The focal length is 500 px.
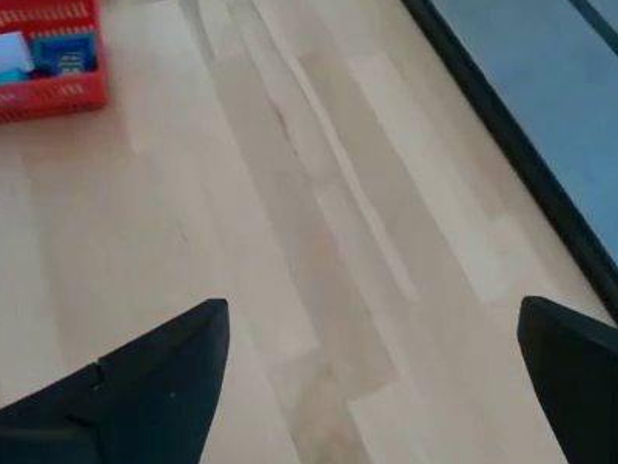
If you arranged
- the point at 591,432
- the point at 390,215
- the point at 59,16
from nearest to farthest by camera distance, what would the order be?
1. the point at 591,432
2. the point at 390,215
3. the point at 59,16

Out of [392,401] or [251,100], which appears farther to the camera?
[251,100]

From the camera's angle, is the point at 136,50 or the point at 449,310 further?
the point at 136,50

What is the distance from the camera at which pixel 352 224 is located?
1.482 ft

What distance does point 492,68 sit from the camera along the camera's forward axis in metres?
1.662

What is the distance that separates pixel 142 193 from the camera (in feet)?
1.508

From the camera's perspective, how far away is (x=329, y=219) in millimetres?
453

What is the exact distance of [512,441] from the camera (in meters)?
0.374

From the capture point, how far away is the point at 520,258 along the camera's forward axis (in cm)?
44.1

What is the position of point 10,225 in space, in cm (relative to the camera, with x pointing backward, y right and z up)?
(-44.2, -25.8, 0.5)

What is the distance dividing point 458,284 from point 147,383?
1.277 ft

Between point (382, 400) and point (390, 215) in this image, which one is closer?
point (382, 400)

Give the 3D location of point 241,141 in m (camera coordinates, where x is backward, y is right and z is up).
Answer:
(-0.488, -0.065, 0.088)

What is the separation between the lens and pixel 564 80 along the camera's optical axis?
1.651 metres

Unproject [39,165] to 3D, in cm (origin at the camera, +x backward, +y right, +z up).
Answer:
(-46.9, -24.7, 6.1)

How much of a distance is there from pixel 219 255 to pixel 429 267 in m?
0.183

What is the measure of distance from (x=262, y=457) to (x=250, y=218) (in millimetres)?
197

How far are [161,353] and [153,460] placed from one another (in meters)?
0.015

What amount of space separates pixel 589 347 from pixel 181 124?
0.465 metres

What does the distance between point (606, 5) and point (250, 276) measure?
6.660 ft

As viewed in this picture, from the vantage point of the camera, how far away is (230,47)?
1.770 feet

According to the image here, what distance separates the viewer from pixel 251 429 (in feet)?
1.232

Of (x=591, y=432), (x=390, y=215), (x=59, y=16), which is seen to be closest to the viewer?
(x=591, y=432)
